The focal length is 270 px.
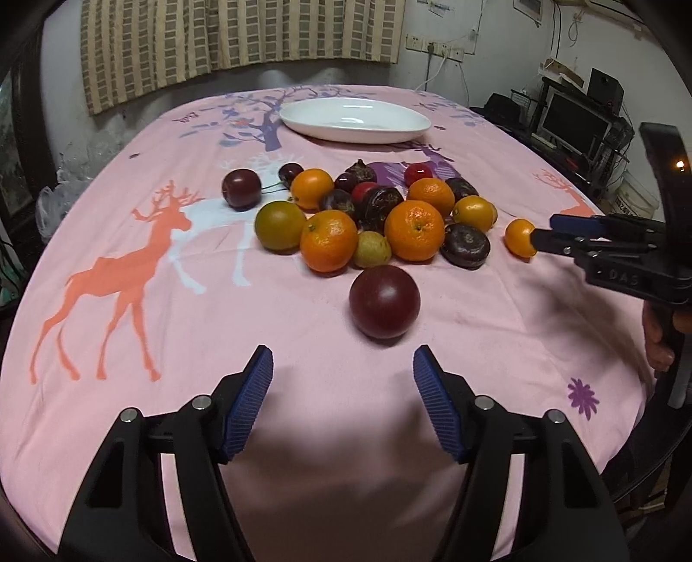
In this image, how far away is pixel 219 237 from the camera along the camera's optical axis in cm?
20.8

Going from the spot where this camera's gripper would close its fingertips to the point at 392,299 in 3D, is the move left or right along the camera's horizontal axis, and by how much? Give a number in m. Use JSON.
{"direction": "right", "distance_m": 0.026}

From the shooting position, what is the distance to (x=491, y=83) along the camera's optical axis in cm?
101.5

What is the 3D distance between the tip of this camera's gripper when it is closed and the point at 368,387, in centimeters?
2.5

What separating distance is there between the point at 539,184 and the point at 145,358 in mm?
540

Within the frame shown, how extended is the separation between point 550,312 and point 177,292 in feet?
0.96

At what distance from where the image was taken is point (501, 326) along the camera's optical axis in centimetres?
16.1

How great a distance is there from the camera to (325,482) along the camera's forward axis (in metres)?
0.10

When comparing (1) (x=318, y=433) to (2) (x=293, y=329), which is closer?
(1) (x=318, y=433)

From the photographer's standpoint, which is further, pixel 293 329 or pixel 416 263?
pixel 416 263

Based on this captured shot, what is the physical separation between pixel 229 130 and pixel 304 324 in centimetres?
41.3

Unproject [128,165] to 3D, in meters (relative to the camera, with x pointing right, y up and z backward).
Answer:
(-0.360, 0.199, -0.306)

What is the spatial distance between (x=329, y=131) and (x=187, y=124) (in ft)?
1.19

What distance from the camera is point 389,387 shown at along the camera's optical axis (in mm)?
135

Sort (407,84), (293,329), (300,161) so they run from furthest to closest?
(407,84) → (300,161) → (293,329)

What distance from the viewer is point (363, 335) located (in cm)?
15.7

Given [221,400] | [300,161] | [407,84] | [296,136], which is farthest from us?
[407,84]

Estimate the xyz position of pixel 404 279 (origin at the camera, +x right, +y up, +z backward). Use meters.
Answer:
(0.034, 0.002, -0.144)

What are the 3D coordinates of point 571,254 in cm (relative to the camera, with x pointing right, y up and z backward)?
(16.6, 2.1, -14.0)

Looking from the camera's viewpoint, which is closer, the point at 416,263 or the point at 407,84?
the point at 416,263

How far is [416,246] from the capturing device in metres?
0.18

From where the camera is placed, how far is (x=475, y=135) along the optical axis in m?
0.45

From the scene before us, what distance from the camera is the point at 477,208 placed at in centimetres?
21.0

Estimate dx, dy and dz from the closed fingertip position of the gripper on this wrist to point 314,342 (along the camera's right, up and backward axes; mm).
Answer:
(-16, 1, -21)

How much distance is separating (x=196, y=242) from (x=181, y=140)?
314 millimetres

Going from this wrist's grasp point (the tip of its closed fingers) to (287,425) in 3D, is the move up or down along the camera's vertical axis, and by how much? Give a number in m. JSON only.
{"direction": "down", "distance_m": 0.036}

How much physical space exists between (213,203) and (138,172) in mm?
202
